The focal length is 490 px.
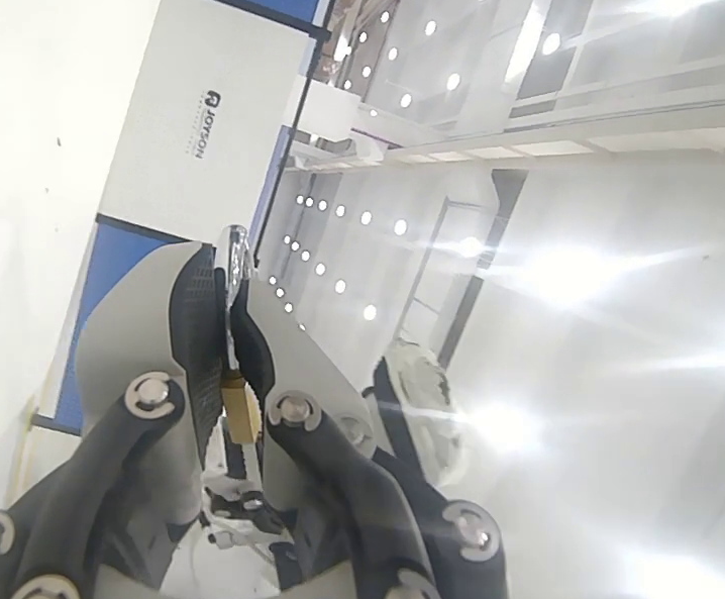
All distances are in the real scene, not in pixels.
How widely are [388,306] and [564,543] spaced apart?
10.269ft

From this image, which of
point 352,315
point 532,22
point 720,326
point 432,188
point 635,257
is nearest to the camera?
point 720,326

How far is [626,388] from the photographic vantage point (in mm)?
3543

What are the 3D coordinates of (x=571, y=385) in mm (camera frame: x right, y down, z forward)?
(1474, 619, 3868)

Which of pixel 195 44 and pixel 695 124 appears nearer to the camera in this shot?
pixel 195 44

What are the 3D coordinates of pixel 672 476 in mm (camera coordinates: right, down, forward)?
(1807, 1040, 3217)

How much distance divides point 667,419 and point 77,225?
3.637 metres

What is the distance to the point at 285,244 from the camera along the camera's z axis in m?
7.766

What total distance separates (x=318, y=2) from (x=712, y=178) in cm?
265.4

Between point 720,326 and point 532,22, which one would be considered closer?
point 720,326

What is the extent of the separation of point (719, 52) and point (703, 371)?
80.74 inches

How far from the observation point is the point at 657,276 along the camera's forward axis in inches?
139.14

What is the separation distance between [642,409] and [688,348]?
45.8 cm

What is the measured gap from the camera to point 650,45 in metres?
3.919

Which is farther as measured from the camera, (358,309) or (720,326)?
(358,309)

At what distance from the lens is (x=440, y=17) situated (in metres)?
6.203

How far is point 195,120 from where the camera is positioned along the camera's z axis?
9.458ft

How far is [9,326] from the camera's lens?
1.127ft

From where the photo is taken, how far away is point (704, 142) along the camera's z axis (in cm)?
336.8

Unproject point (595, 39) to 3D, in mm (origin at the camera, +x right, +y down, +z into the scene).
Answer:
(1890, -2126, 4355)

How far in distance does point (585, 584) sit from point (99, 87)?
408.6 cm

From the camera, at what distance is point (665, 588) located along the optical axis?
10.217ft

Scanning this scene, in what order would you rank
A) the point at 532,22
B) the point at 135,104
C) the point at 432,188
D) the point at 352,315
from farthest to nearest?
the point at 352,315 > the point at 432,188 > the point at 532,22 > the point at 135,104
